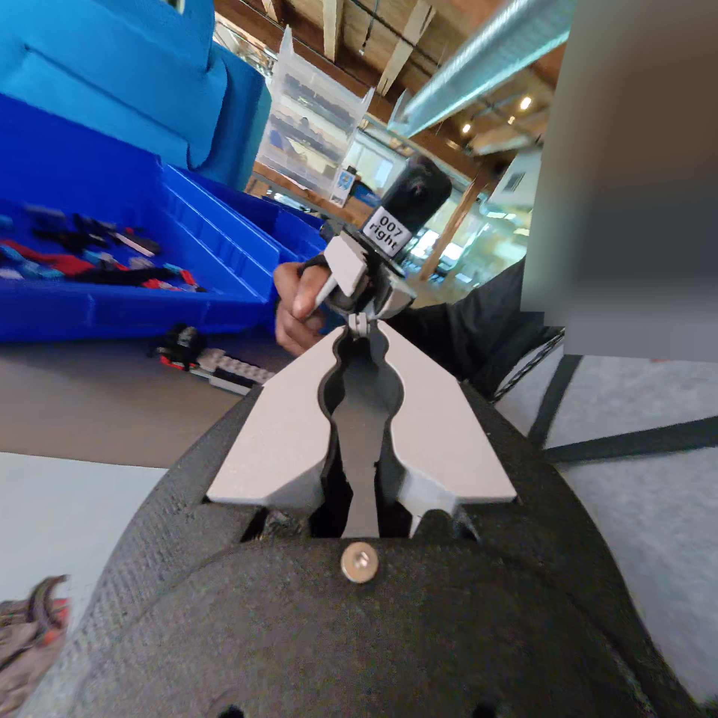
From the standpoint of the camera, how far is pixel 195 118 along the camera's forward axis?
420 millimetres

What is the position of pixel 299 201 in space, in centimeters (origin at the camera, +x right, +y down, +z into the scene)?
(-29.1, -77.5, 147.7)

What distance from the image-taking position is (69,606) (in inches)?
4.50

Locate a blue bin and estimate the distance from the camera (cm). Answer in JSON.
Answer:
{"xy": [155, 310], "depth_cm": 22.8}

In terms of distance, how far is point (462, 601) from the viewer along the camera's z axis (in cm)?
4.6

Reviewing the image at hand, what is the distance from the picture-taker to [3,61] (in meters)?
0.371

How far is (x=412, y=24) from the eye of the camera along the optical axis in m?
3.815

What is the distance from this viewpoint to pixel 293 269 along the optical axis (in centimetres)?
25.0

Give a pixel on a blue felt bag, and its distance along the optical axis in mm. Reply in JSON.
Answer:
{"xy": [116, 77], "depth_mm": 387}

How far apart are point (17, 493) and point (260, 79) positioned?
0.546 metres

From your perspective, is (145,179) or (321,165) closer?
(145,179)

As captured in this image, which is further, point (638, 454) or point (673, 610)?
point (638, 454)

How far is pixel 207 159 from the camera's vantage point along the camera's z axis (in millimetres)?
455

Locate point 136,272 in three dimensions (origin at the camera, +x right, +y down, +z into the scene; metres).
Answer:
(-0.232, -0.090, 0.314)

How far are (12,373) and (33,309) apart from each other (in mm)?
41

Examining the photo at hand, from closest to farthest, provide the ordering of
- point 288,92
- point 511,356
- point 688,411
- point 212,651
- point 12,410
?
point 212,651 → point 12,410 → point 688,411 → point 511,356 → point 288,92

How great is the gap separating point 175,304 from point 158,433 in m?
0.102

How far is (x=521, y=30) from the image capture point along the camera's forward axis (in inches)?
84.82

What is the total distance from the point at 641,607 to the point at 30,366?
0.395m
